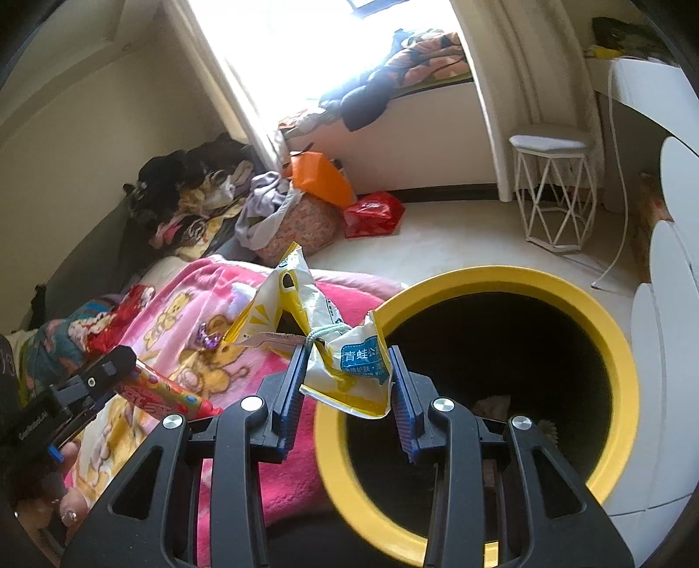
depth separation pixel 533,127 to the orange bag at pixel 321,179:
2.4 ft
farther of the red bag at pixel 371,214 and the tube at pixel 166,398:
the red bag
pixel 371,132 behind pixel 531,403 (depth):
3.6 ft
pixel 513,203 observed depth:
3.8 ft
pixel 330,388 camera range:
0.3 ft
